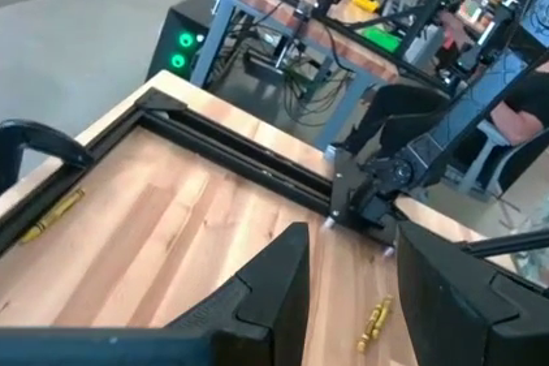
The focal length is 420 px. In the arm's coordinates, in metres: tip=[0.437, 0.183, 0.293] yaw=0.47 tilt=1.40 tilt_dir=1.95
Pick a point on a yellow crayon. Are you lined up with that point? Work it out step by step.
Yellow crayon: at (73, 198)
Where the gripper would land, going straight down: below the picture
Gap right in the picture ~ -0.161 m
Gap up in the picture ~ 0.280 m
Picture right, in the arm's axes = (cos(yaw), sin(yaw)) = (cos(0.47), sin(0.47)) = (0.892, 0.453)
Picture up, in the arm's axes = (-sin(yaw), cos(yaw)) = (-0.453, 0.892)
Move = gap right * picture right + gap up * picture up = -0.161 * (0.892, 0.453) + 0.280 * (-0.453, 0.892) = (-0.270, 0.177) m
Goal = tip + move = (0.437, 0.183) + (-0.270, 0.177) = (0.167, 0.360) m
Length of the move = sqrt((-0.270)**2 + 0.177**2) = 0.323 m
Lined up (within 0.02 m)? 0.323 >= 0.02, so no
